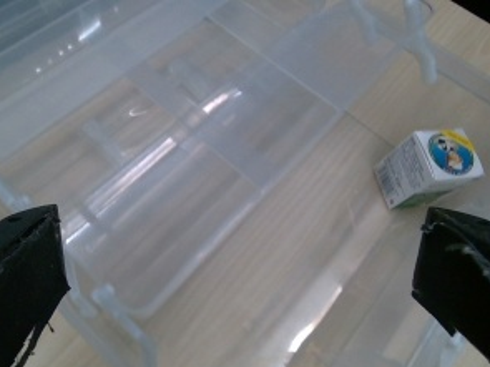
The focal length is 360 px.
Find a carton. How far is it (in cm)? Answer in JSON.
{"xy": [426, 166], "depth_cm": 28.6}
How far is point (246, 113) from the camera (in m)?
0.365
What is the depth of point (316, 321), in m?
0.290
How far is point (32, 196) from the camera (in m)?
0.308
